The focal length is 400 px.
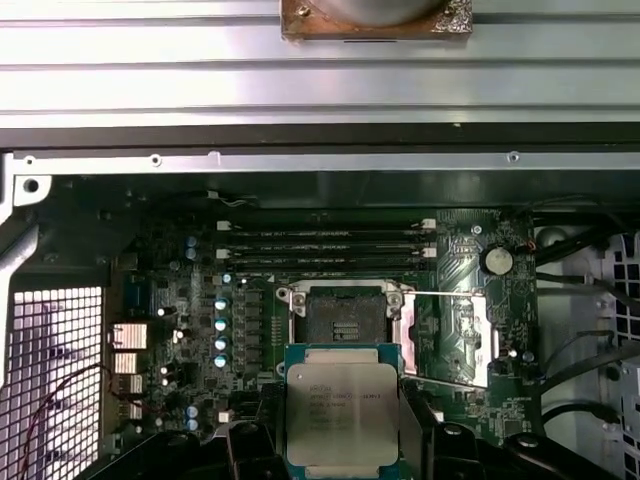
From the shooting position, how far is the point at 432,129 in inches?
5.92

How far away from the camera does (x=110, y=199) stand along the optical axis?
21.8 cm

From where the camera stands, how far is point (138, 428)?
0.916 feet

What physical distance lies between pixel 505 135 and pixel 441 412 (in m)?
0.213

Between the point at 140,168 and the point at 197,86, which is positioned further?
the point at 197,86

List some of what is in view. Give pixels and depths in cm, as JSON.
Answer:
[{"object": "cpu", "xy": [342, 414], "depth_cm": 15.1}, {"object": "thin locking lever", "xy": [460, 292], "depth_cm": 29.5}, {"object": "coin battery", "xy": [497, 260], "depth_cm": 29.0}]

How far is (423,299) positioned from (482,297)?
53mm

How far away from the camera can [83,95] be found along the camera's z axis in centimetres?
32.7

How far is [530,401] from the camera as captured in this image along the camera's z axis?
0.948 feet

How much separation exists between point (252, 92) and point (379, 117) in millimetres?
106

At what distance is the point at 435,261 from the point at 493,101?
5.80 inches

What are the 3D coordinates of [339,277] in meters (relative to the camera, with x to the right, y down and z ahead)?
(0.016, 0.025, 0.296)

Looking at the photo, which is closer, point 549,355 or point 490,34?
point 549,355

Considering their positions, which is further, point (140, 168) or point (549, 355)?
point (549, 355)

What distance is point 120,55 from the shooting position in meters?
0.328

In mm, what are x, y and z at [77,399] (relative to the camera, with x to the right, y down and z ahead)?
(-143, 93, 234)

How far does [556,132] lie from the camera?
0.150 meters

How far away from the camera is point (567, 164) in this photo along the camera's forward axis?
15.0 centimetres
